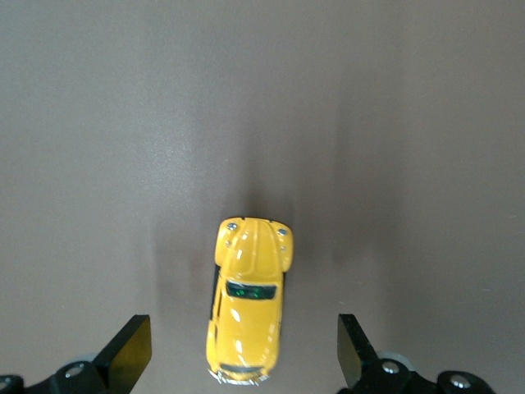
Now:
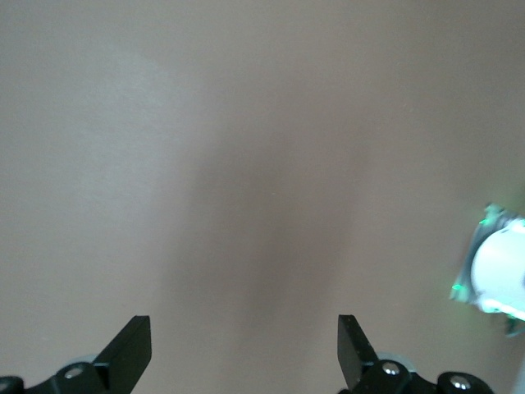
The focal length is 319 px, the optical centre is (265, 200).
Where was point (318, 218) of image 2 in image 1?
[454, 318]
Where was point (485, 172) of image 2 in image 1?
out of view
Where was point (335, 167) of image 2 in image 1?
[464, 204]
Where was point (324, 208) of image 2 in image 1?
[461, 294]
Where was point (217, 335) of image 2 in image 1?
out of view
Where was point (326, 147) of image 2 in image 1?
[430, 170]
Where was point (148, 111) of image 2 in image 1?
[44, 230]
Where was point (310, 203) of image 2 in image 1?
[428, 296]
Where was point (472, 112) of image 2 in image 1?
out of view
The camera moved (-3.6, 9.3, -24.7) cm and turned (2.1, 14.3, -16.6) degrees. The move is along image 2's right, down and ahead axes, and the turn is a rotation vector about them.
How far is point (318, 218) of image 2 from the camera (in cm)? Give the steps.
Match in image 1: (454, 318)
Lens distortion: small
Corrected for the turn = (454, 318) rotated by (-2.1, -14.3, 16.6) degrees = (323, 354)
Shift in y = 354 - 218 = 136 px
Pixels from centre = 354 - 200 = 154 px
Depth = (focal length · move down - pixels from centre · move ahead) / shift = (319 · 9.3 - 154 · (-24.7)) / 136 = (2966.7 - (-3803.8)) / 136 = 6770.5 / 136 = 49.8 cm
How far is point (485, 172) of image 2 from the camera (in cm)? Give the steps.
Match in image 1: out of view, so can't triangulate
Estimated depth ≈ 57.7 cm
